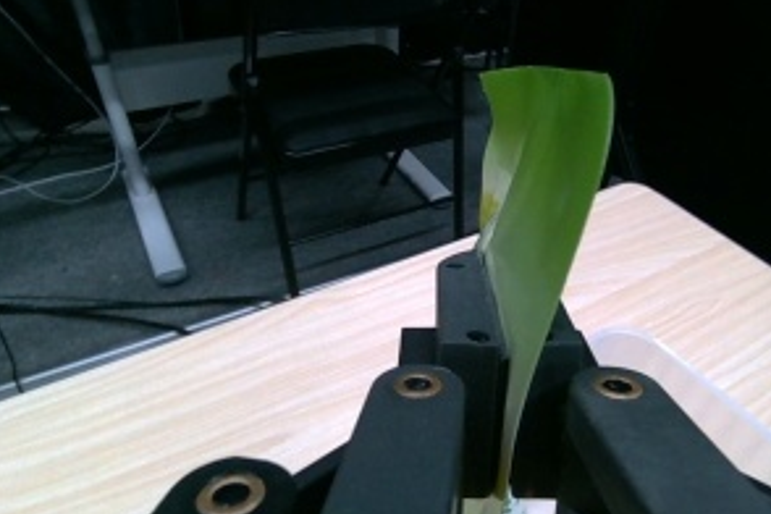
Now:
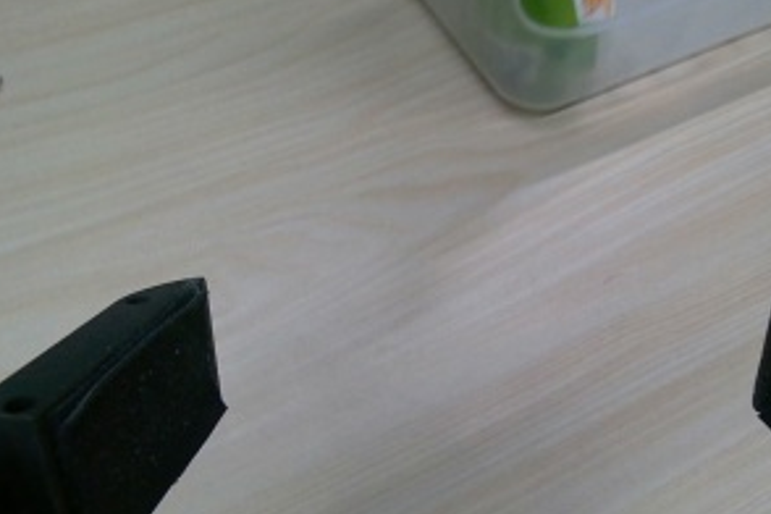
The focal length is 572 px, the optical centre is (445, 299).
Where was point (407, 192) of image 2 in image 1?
out of view
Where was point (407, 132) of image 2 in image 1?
out of view
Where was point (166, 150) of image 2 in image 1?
out of view
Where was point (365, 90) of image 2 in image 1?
out of view
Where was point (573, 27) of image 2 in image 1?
out of view
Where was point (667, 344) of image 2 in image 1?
out of view
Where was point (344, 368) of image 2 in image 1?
out of view
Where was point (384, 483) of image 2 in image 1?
out of view
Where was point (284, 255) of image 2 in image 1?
out of view
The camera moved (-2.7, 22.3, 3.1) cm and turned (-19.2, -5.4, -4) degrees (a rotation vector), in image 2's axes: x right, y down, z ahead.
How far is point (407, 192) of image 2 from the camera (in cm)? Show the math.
Match in image 1: out of view, so can't triangulate
Depth by eye ≈ 23.5 cm
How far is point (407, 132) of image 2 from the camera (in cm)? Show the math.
Match in image 1: out of view, so can't triangulate
Depth by eye ≈ 24.9 cm
